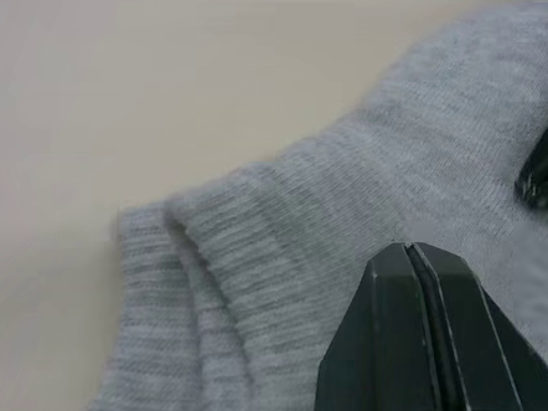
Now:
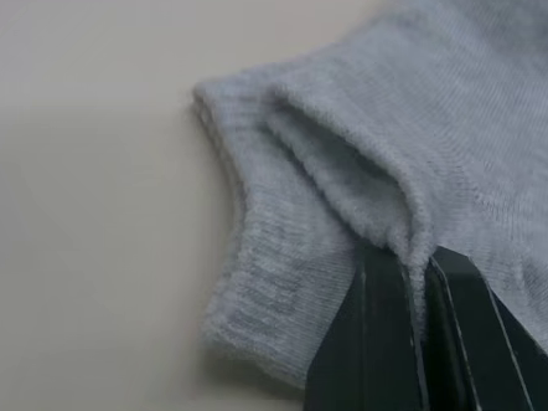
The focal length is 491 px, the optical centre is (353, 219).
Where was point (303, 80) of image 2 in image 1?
[217, 192]
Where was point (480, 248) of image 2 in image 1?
hidden
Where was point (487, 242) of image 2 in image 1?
hidden
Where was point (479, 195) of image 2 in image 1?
hidden
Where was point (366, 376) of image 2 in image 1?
on the gripper
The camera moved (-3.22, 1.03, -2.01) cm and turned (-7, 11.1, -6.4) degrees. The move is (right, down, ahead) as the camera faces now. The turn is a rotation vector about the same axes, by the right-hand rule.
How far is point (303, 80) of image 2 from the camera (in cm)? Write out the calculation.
Same point in image 1: (217, 192)
Lens distortion: small
With the camera's turn undone = (217, 192) rotated by (7, -11.1, 6.4) degrees = (112, 104)
Disparity in x = 112 - 303 = -191 px
Pixels from centre = 112 - 353 = -241 px
Depth = (focal length · move right - pixels from centre · move ahead) / disparity = (491 · (-3.22) - (-241) · (-2.01)) / (-191) = (-1581.02 - 484.41) / (-191) = -2065.43 / (-191) = 10.8 cm
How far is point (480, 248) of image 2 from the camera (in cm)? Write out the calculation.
Same point in image 1: hidden, so can't triangulate
Depth ≈ 10.7 cm
